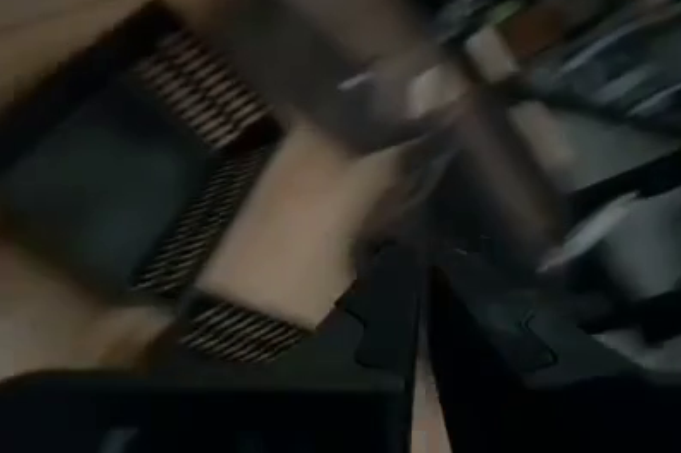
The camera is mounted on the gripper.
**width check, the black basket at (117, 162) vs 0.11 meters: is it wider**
yes

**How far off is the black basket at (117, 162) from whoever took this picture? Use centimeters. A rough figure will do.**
32 centimeters

